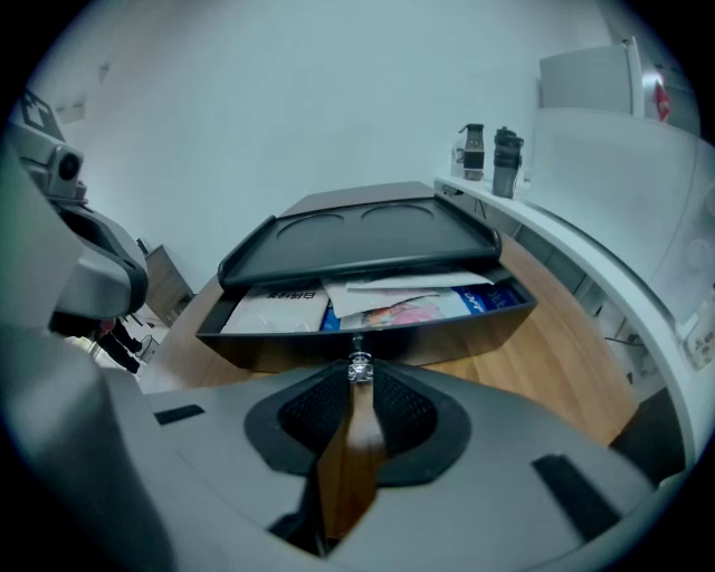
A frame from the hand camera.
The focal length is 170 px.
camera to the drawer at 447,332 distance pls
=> 10.6 centimetres
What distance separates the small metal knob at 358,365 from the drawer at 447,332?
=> 6.5 centimetres
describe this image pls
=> A wrist camera view of a gripper at the knob of an open dark drawer holding papers and packets, on a wooden table with two dark bottles on a white ledge behind.
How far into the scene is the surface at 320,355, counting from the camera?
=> 11.6 centimetres
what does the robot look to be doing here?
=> Opening or closing a drawer
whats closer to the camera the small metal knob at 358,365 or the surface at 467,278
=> the small metal knob at 358,365
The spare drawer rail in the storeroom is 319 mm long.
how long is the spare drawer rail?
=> The spare drawer rail is 319 mm long.
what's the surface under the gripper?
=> A wooden tabletop
